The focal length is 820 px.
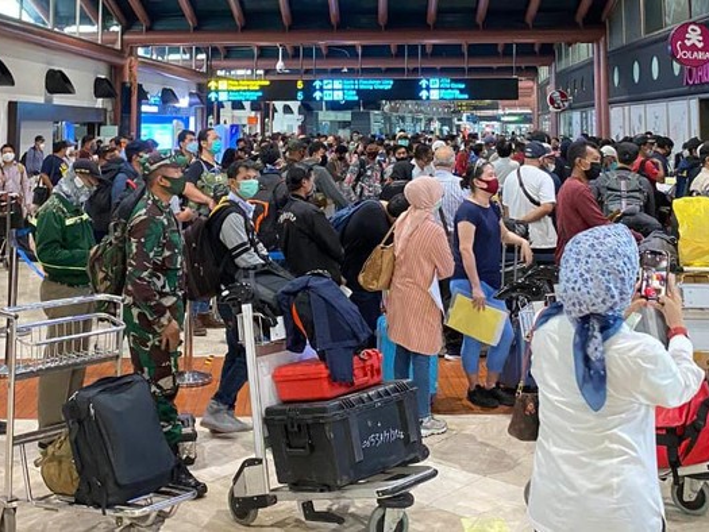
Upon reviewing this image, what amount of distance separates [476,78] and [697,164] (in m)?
12.8

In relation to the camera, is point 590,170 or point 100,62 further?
point 100,62

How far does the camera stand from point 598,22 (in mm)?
17908

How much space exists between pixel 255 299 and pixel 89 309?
4.59 feet

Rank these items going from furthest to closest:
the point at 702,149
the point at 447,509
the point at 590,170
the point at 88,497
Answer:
the point at 702,149, the point at 590,170, the point at 447,509, the point at 88,497

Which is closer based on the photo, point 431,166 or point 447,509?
point 447,509

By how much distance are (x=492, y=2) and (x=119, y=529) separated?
16.6m

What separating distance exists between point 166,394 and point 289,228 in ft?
4.18

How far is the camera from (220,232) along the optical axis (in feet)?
13.3

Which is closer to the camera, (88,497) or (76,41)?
(88,497)

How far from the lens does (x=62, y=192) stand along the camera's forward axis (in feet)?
15.0

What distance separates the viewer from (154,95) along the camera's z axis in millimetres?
20939

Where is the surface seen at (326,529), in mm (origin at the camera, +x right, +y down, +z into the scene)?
(-114, 1061, 3304)

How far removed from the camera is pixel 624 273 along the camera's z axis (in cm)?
202

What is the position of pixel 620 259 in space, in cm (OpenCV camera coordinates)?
(65, -1, 202)

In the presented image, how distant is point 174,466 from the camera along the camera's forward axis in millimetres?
3164

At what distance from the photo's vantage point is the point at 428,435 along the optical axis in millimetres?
4488

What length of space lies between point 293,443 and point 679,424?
5.19 feet

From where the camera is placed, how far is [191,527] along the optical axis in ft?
11.0

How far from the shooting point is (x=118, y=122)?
1777 cm

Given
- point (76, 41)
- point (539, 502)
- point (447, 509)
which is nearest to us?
point (539, 502)

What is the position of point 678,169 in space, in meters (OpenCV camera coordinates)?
(3.23, -0.96, 8.23)

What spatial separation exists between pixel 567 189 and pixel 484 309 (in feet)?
2.93
